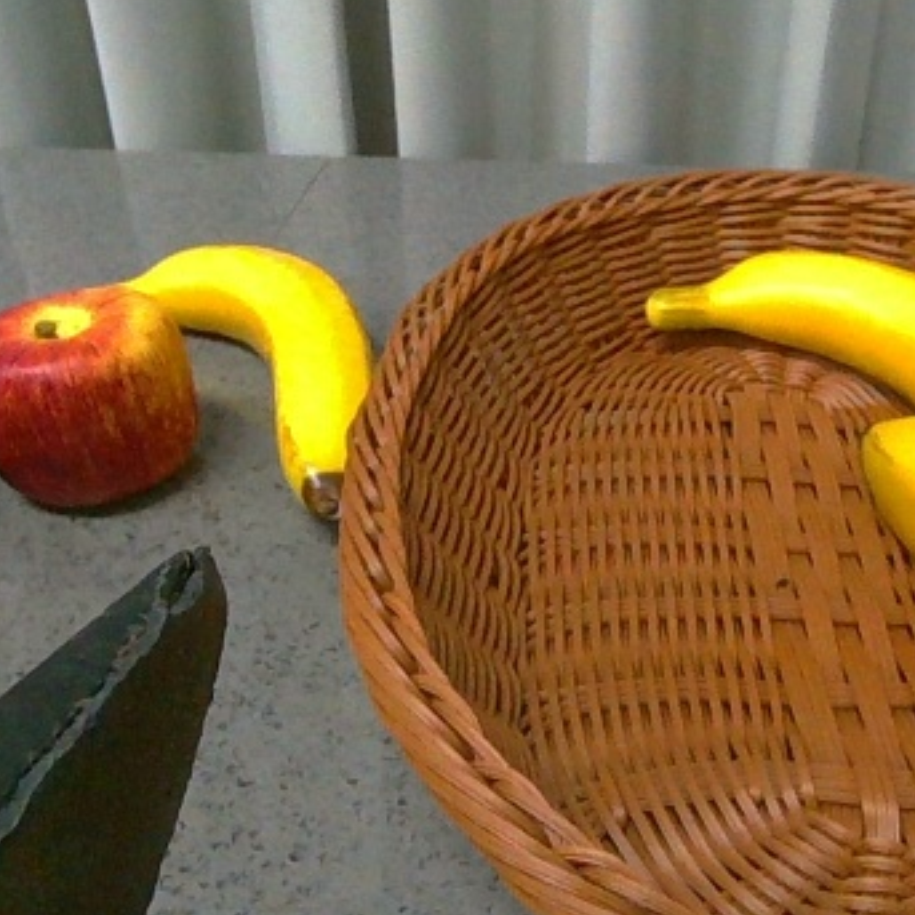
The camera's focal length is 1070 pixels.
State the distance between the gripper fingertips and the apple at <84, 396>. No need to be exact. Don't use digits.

two hundred seventy-one millimetres

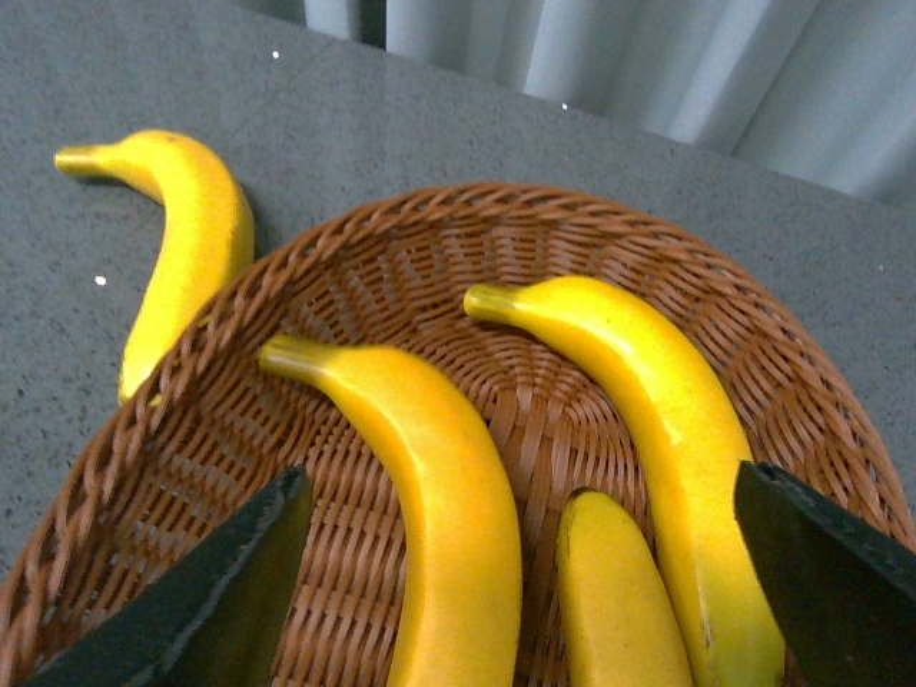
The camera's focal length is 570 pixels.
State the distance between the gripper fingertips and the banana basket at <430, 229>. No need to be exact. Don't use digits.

one hundred seventy millimetres

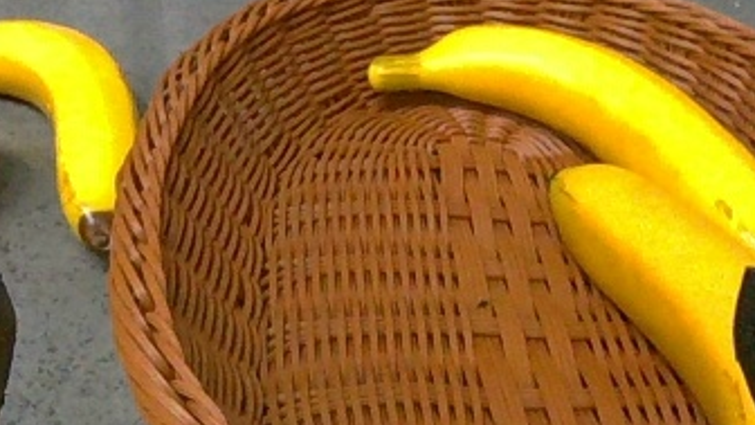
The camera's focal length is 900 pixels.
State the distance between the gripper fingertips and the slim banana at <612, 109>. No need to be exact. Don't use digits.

two hundred eighty-eight millimetres

